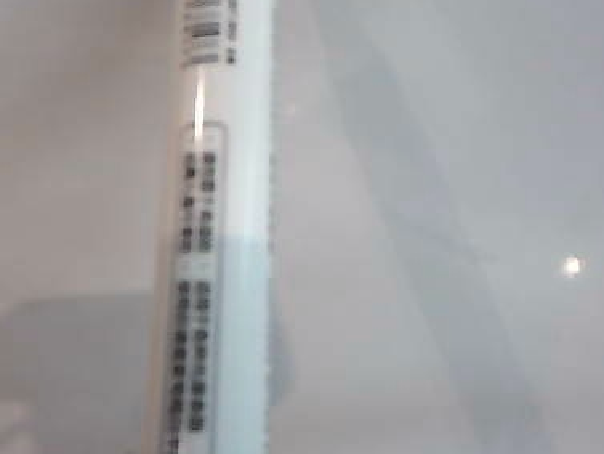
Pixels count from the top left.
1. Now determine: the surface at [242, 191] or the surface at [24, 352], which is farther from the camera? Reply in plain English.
It's the surface at [24, 352].
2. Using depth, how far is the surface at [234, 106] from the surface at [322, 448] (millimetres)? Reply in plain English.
Close to 122 mm.
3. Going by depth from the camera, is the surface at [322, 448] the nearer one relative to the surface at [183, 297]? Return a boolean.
False
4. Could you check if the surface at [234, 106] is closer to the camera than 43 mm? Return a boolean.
False
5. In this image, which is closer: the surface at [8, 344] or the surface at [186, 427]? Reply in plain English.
the surface at [186, 427]
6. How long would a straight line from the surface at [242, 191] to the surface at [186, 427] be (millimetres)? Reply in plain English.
Just about 30 mm.
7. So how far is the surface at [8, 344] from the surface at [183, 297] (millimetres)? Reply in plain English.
roughly 166 mm
